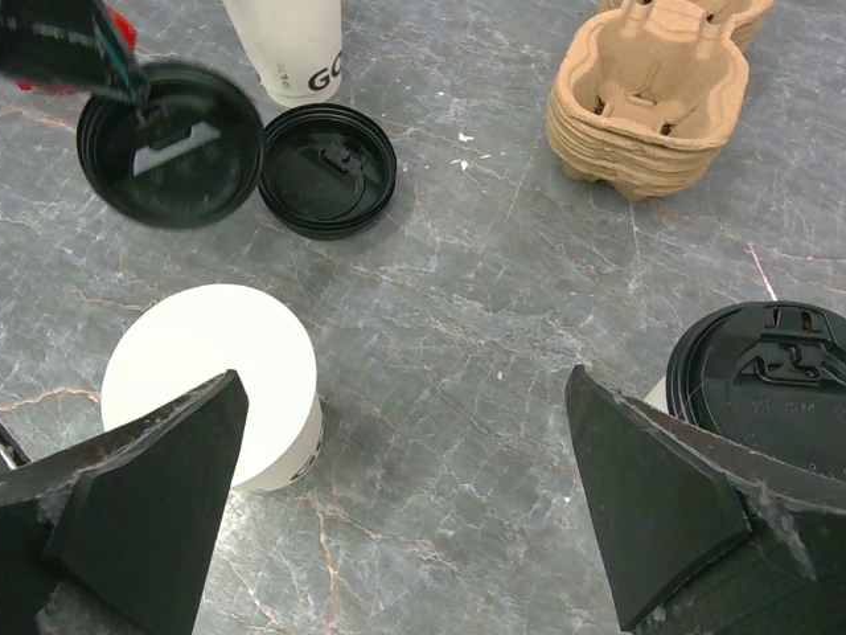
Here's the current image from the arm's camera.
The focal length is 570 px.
Input: Along the approach direction, how far is the takeout coffee past the fingertips?
A. 9.5 cm
B. 3.4 cm
C. 2.1 cm
D. 5.7 cm
Output: B. 3.4 cm
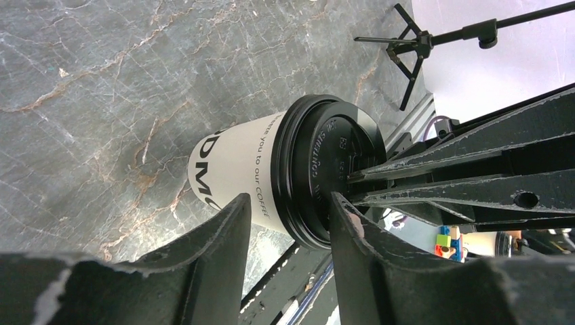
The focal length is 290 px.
Input: Along the approach direction, how far is the round black plastic lid located at (324, 159) past the fingertips?
A. 3.0 cm
B. 1.4 cm
Output: B. 1.4 cm
